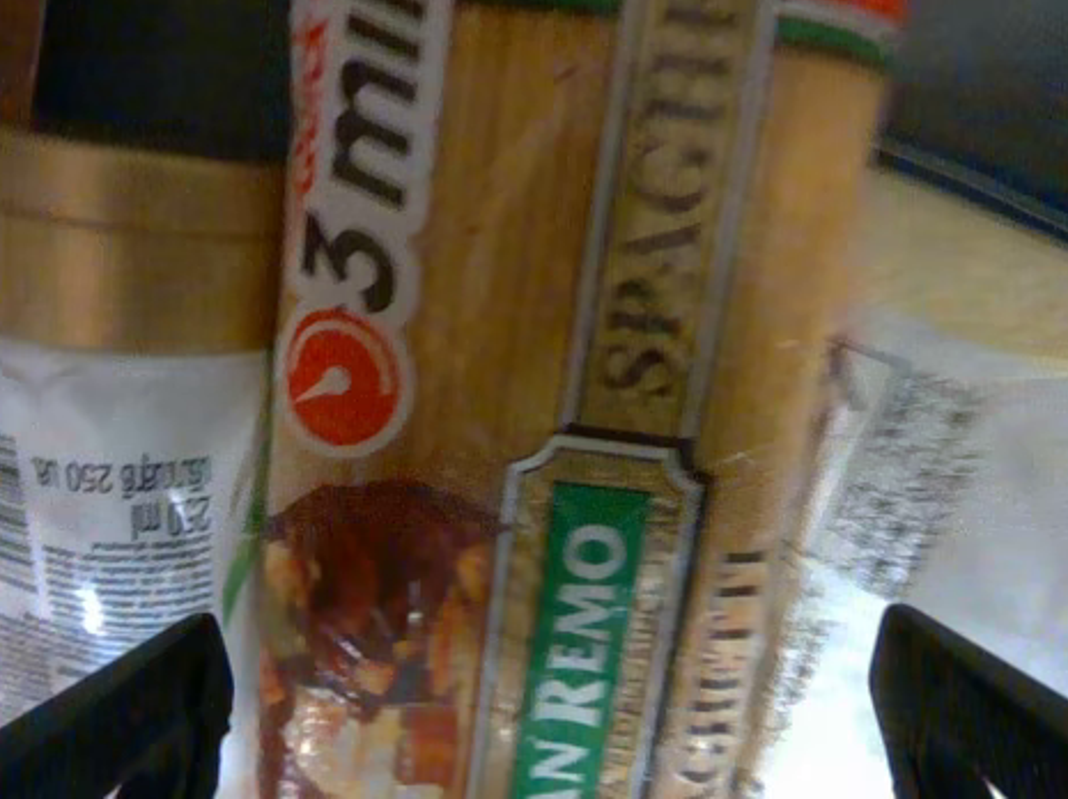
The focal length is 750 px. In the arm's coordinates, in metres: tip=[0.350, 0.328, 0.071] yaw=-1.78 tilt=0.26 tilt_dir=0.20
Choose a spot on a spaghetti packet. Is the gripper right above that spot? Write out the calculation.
Spaghetti packet: pixel (600, 386)
Spot straight below the gripper: (551, 637)
Error right in the picture: about 0.005 m
Error up in the picture: about 0.035 m
Picture right, in the arm's axes = (cos(yaw), sin(yaw)) = (cos(-1.78), sin(-1.78)) = (-0.208, -0.978)
Picture up, in the arm's axes = (-sin(yaw), cos(yaw)) = (0.978, -0.208)
Move = error right * picture right + error up * picture up = 0.005 * (-0.208, -0.978) + 0.035 * (0.978, -0.208) = (0.033, -0.012) m
Goal = tip + move = (0.350, 0.328) + (0.033, -0.012) = (0.383, 0.316) m
Length of the move = sqrt(0.033^2 + (-0.012)^2) = 0.035 m
Lined up (within 0.02 m)? 0.035 >= 0.02, so no
